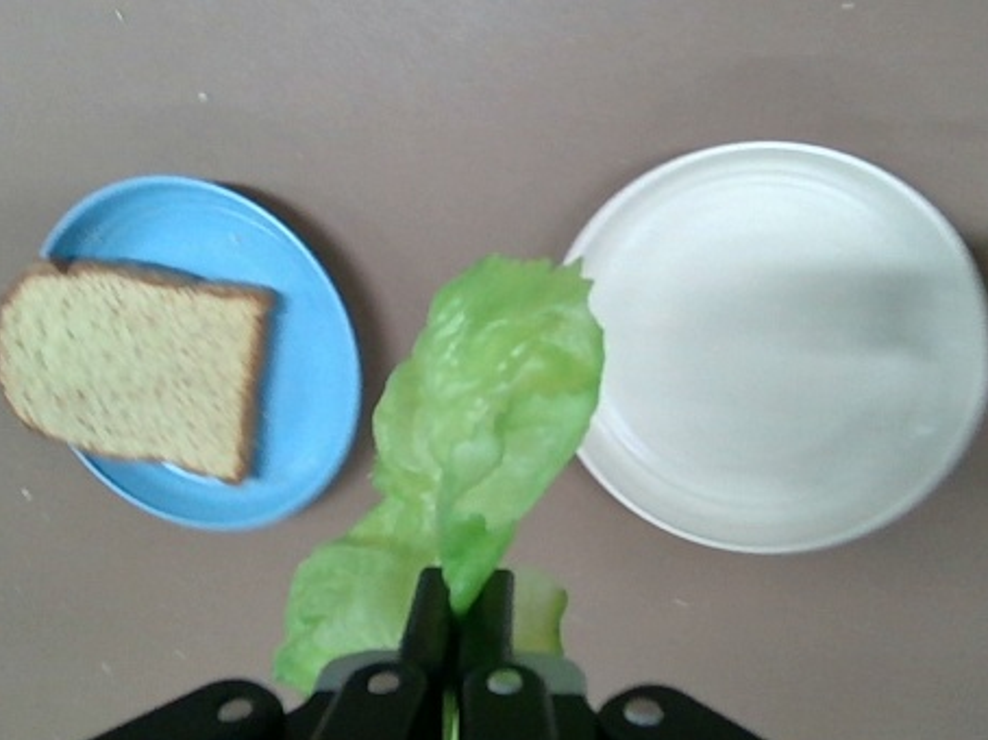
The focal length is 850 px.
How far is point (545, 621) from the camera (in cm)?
15.1
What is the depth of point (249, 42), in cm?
43.2
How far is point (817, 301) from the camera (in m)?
0.400
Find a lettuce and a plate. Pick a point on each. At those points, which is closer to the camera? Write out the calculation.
Lettuce: at (484, 410), depth ≈ 15.6 cm
Plate: at (793, 310), depth ≈ 40.3 cm
Depths: 15.6 < 40.3
Answer: lettuce
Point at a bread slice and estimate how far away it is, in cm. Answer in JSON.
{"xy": [131, 364], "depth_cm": 46.6}
